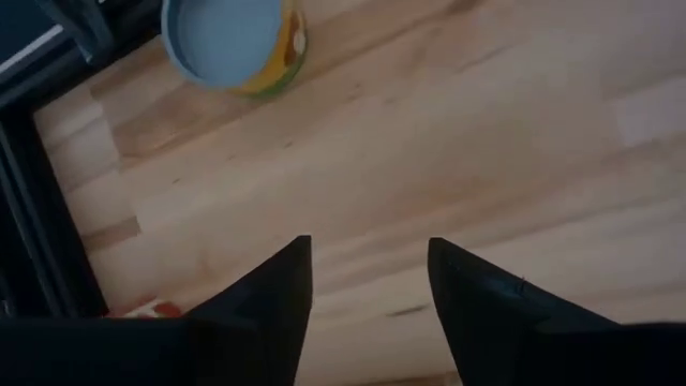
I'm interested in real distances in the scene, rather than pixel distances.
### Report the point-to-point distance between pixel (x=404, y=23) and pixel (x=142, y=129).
0.171 m

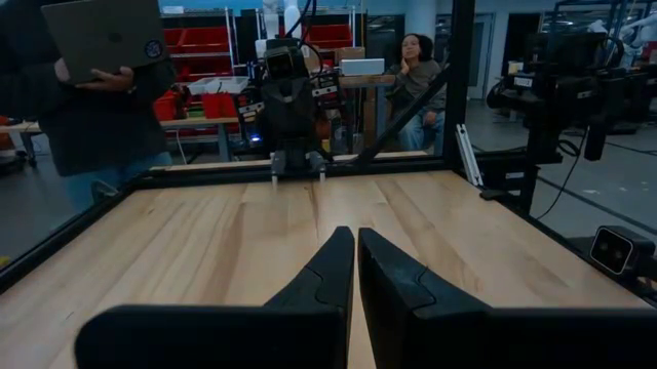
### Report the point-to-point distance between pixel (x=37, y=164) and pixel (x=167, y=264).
5.116 m

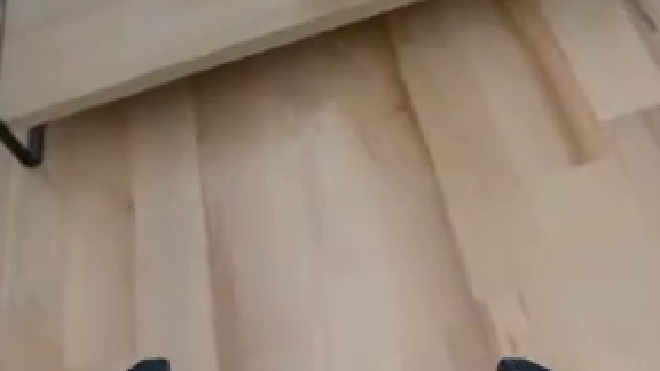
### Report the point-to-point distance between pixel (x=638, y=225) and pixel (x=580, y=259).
0.034 m

